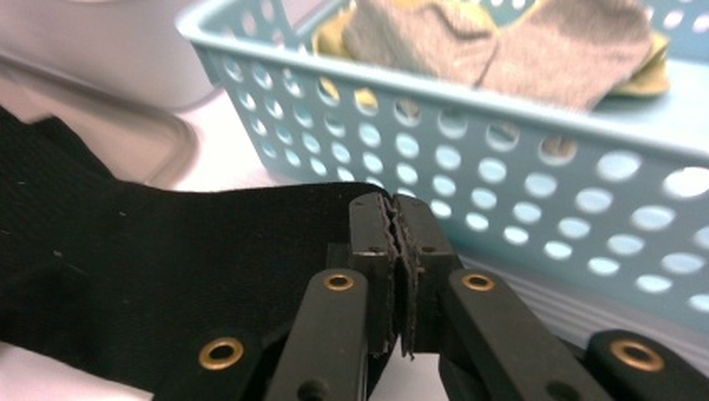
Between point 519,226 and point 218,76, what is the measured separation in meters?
0.14

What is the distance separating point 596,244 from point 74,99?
334 mm

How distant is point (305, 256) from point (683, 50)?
26.5 cm

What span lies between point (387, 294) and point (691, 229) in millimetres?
88

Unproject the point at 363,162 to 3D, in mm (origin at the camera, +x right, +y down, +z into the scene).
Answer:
(4, -15, 149)

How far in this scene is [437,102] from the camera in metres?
0.10

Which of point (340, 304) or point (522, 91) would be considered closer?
point (340, 304)

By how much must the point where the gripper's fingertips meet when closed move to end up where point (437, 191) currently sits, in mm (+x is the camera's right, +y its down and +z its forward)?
(23, -10, 27)

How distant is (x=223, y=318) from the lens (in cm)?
12.0

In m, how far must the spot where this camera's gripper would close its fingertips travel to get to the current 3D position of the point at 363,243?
0.03

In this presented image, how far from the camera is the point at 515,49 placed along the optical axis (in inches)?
7.91

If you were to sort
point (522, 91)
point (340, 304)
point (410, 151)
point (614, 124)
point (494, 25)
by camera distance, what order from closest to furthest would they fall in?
point (340, 304), point (614, 124), point (410, 151), point (522, 91), point (494, 25)

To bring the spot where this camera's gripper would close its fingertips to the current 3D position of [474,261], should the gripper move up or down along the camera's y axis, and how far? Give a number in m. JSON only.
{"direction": "down", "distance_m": 0.020}

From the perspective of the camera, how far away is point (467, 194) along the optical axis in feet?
0.43

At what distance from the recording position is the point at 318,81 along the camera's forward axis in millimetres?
125

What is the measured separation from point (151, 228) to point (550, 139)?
16.6 centimetres

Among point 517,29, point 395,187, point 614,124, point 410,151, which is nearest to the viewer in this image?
point 614,124

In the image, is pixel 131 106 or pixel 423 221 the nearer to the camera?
pixel 423 221

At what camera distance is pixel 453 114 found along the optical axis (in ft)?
0.35

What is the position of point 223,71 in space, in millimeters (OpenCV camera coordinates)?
(-53, -53, 148)

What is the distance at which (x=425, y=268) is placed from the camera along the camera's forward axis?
7.6cm

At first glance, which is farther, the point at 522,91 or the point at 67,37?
the point at 67,37

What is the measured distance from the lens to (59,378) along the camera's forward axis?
0.467 feet

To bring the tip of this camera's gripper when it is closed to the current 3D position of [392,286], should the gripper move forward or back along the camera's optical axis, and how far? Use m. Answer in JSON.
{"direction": "back", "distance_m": 0.032}

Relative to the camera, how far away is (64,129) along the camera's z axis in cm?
21.1

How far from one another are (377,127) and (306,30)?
0.11 metres

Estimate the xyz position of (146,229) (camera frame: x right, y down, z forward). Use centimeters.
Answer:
(-9.6, 1.4, 16.8)
